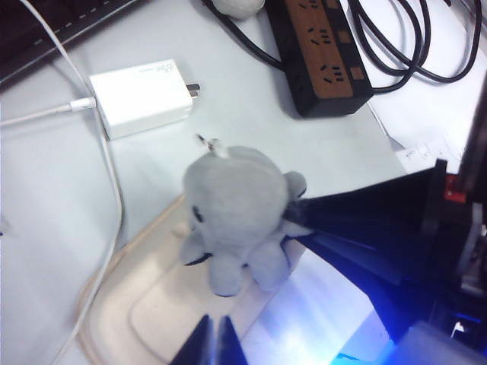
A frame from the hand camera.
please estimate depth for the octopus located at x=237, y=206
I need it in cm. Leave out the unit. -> 17.4
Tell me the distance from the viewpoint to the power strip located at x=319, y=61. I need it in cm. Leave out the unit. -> 32.7
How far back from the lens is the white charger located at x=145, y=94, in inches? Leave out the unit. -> 10.4
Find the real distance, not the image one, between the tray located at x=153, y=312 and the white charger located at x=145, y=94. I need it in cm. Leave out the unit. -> 16.0
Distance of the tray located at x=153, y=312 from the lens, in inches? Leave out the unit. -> 9.6
